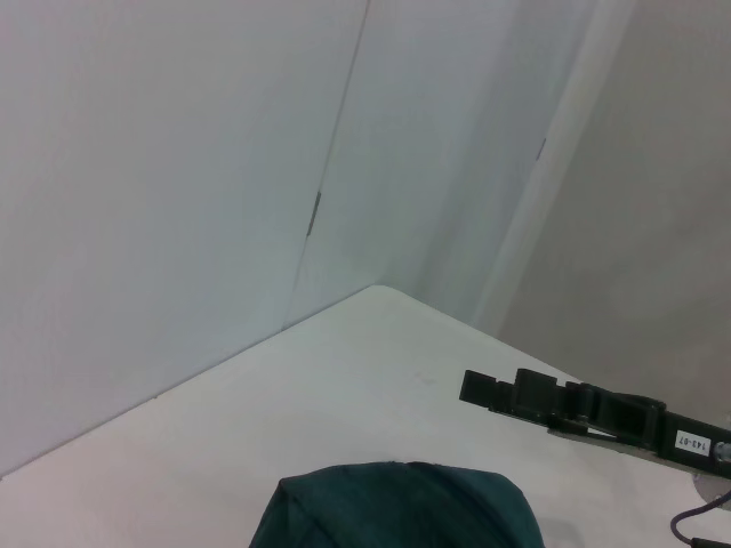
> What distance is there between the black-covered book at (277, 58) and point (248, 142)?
I can't spot any black-covered book.
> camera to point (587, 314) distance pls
In camera coordinates, point (587, 314) has a depth of 58.3 inches.
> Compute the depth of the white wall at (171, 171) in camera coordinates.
The distance between the lens and the white wall at (171, 171) is 17.1 inches.
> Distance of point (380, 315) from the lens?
Point (380, 315) lies at roughly 30.9 inches from the camera.
